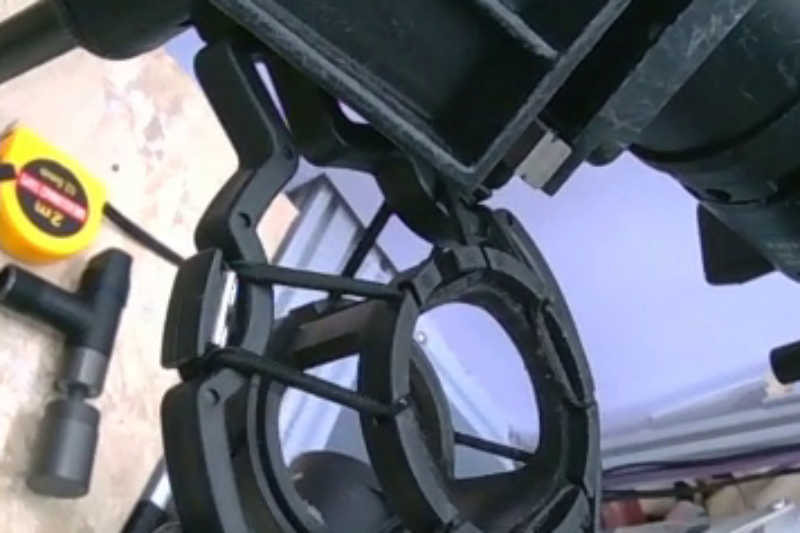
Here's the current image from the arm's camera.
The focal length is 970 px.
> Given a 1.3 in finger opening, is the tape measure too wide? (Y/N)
Y
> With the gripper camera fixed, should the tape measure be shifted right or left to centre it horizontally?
right
